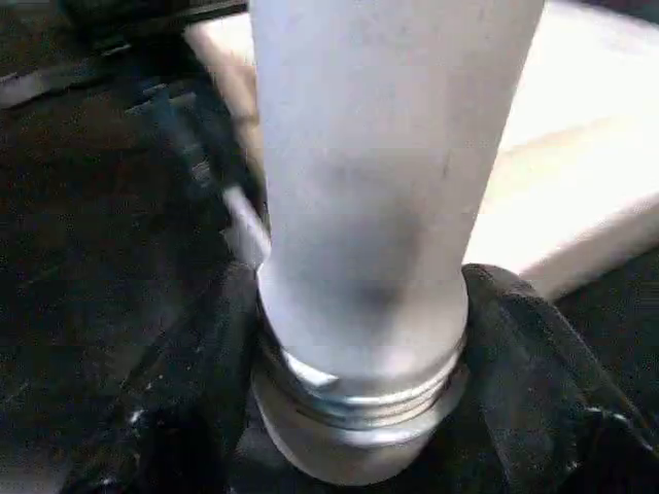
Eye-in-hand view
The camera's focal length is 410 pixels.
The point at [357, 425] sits 86 millimeters from the camera.
